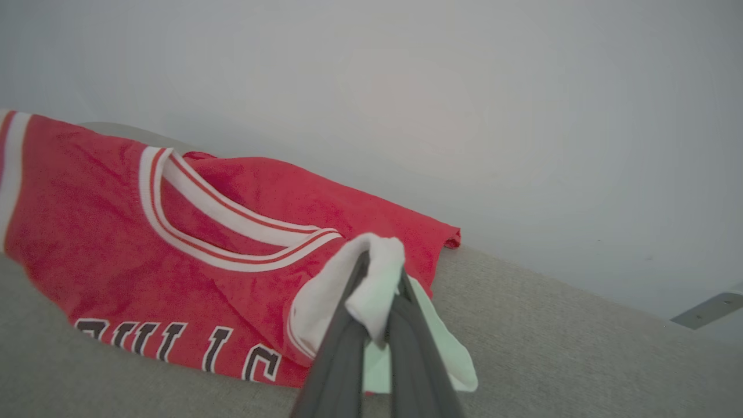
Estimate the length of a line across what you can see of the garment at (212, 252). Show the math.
Actual span ≈ 20.4 cm
Opposite edges: (188, 366), (233, 158)
Span in pixels = √((233 − 188)² + (366 − 158)²) = 213 px
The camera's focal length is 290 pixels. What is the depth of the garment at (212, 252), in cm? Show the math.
Depth = focal length × actual span / span in pixels = 290 × 20.4 / 213 = 27.8 cm
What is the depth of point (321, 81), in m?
0.349
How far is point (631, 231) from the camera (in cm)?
34.8
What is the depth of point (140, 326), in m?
0.221
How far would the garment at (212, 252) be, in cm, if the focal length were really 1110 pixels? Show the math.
Depth = focal length × actual span / span in pixels = 1110 × 20.4 / 213 = 106.3 cm
